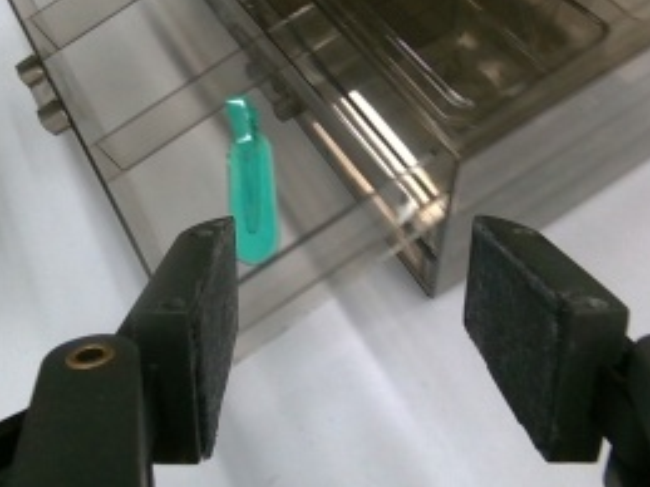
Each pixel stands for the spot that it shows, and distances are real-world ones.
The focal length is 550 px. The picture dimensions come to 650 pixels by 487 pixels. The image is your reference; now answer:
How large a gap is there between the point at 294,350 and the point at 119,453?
0.540 feet

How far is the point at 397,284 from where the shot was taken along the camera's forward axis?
0.222m

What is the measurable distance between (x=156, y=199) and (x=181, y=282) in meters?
0.191

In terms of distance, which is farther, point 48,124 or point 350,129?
point 350,129

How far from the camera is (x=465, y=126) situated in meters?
0.129

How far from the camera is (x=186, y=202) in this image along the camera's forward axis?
0.254m

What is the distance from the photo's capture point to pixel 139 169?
0.266m

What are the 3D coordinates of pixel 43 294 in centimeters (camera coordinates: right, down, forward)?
(-12.8, 2.3, 24.4)

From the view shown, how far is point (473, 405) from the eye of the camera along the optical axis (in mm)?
200

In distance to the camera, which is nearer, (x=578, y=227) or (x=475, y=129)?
(x=475, y=129)

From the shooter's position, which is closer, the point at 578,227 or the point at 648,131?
the point at 648,131

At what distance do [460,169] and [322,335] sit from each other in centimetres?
10.9

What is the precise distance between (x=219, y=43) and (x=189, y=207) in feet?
0.333

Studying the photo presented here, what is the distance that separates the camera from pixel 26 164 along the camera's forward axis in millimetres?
276

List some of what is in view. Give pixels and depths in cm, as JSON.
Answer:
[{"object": "green tube", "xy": [252, 187], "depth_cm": 16.7}]

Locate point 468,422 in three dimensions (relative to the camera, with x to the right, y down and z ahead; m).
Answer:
(0.051, 0.064, 0.198)

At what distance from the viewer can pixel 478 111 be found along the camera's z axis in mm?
129

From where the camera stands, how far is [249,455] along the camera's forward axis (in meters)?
0.204
